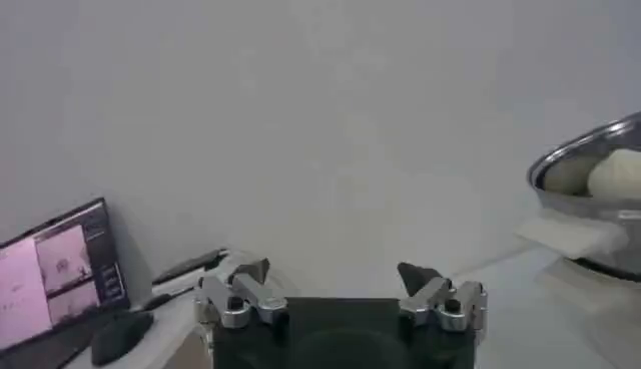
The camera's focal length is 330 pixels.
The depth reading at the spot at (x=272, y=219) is 70.9 cm.
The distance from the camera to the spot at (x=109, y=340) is 46.4 cm.
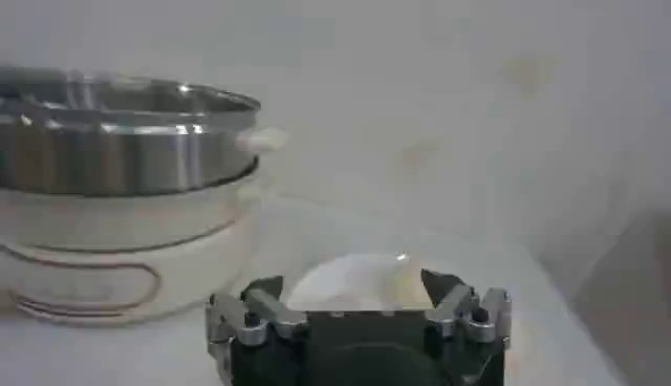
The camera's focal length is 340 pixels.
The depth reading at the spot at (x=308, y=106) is 66.2 cm.
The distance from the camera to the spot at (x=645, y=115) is 58.7 cm.
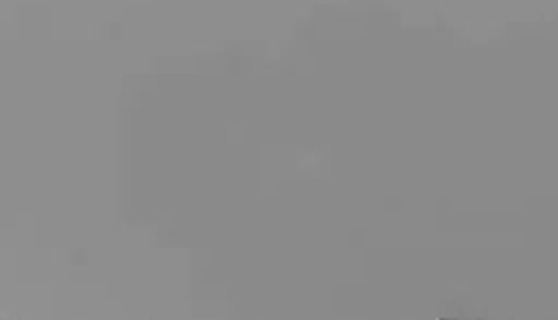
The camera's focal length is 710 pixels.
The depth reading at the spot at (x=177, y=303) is 55.0 cm.
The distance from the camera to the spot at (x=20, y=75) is 63.9 cm.
